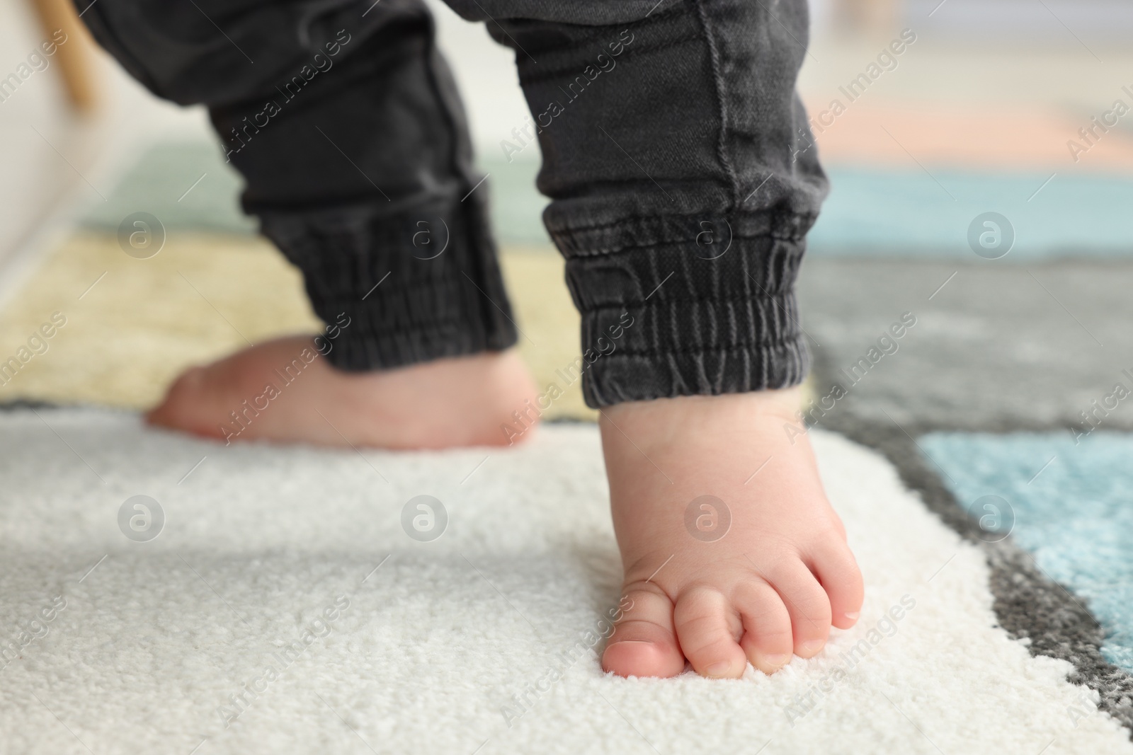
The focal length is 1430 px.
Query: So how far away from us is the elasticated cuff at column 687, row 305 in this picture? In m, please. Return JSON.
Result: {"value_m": 0.401}
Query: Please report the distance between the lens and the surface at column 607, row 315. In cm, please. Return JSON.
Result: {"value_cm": 40.9}
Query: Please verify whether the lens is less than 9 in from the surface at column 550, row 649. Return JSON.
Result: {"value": false}
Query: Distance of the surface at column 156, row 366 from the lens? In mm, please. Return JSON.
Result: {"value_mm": 598}
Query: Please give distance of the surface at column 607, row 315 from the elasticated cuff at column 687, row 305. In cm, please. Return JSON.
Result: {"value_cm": 2.4}
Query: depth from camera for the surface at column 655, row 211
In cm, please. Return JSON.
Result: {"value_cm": 39.8}
